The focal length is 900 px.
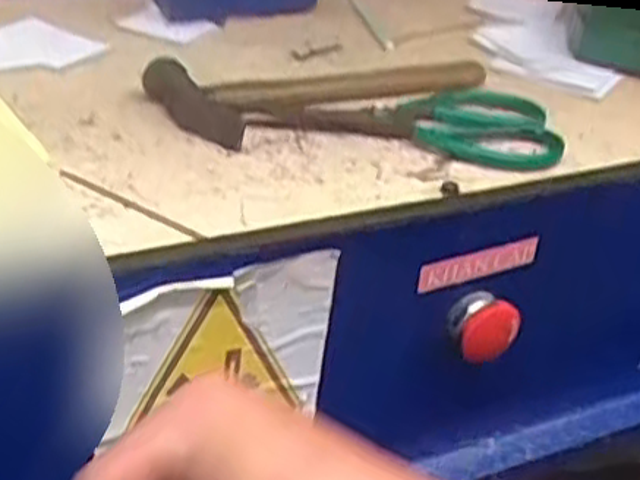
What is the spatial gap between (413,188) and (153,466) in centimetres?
25.9

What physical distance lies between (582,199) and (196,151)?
0.21 m

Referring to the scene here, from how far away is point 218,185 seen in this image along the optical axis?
489 mm

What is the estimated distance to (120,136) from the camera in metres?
0.53

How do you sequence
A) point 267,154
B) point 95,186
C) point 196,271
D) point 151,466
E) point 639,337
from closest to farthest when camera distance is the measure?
point 151,466 < point 196,271 < point 95,186 < point 267,154 < point 639,337

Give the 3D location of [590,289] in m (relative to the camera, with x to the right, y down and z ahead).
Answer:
(0.171, 0.031, 0.571)

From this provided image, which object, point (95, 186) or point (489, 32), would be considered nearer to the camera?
point (95, 186)

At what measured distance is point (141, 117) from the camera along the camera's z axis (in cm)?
55.1

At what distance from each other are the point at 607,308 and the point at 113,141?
33.3 cm

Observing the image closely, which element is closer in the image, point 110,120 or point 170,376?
point 170,376

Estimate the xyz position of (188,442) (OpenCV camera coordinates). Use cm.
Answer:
(-4.2, 6.5, 28.8)

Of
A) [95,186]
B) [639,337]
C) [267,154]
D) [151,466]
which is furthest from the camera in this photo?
[639,337]

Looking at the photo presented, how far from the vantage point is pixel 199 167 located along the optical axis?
500mm

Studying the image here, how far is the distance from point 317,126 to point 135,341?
0.573ft

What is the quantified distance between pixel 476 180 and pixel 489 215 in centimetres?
7.6

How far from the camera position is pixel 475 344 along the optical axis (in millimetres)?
505

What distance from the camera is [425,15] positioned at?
0.66 meters

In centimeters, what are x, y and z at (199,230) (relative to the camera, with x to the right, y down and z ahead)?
(-6.0, -0.5, 44.9)

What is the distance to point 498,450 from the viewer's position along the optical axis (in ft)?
1.94

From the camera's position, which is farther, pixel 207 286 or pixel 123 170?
pixel 123 170

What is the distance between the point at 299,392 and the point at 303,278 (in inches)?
3.09

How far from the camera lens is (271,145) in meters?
0.53

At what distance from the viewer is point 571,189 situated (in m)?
0.47
